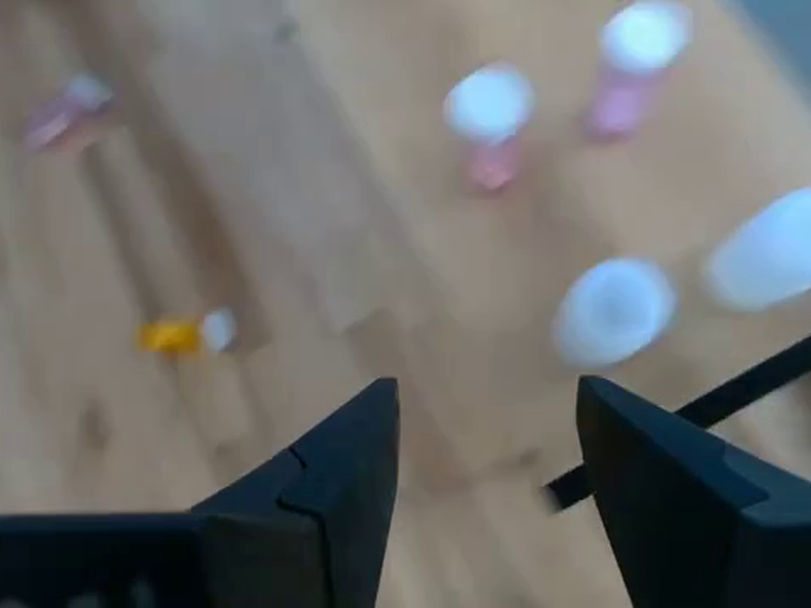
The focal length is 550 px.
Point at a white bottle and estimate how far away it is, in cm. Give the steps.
Pixel: (615, 308)
Edges: (590, 268), (633, 354)
Apparent span = √((633 − 590)² + (354 − 268)²) = 96 px
Physical span ≈ 3.3 cm
Depth = focal length × physical span ÷ apparent span = 550 × 3.3 ÷ 96 = 18.9 cm
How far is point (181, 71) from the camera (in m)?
0.46
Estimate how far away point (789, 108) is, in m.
0.26
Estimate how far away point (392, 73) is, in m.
0.28
